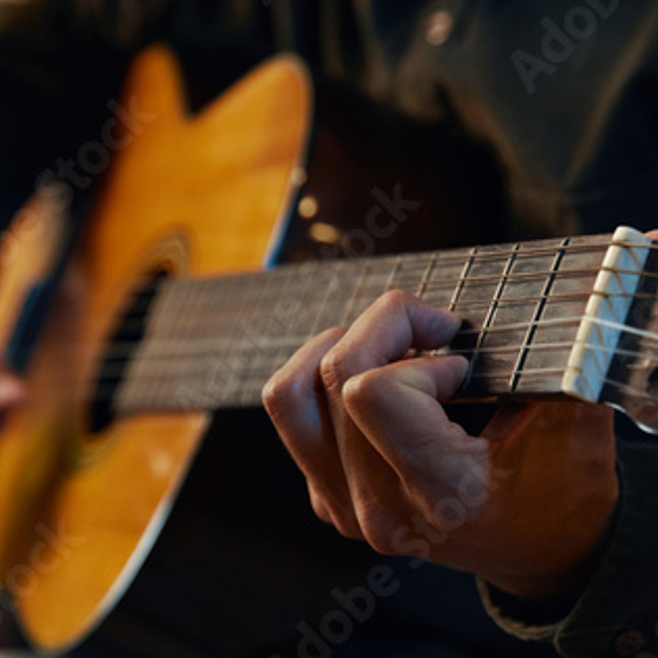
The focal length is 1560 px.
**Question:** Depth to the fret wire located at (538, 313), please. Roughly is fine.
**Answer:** Close to 0.51 metres.

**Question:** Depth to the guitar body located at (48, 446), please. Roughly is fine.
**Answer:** Close to 0.84 metres.

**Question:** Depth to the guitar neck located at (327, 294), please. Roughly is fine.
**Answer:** Close to 0.62 metres.

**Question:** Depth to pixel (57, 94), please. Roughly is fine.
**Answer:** Close to 1.09 metres.

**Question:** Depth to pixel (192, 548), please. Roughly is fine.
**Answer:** Close to 0.72 metres.

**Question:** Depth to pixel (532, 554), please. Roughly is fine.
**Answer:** Close to 0.56 metres.

